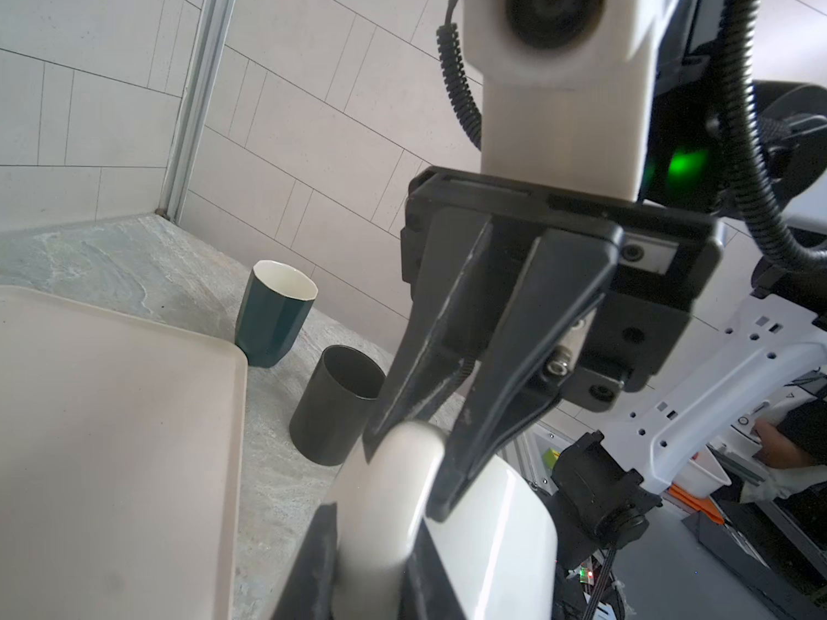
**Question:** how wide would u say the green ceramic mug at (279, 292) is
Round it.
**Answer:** roughly 0.08 metres

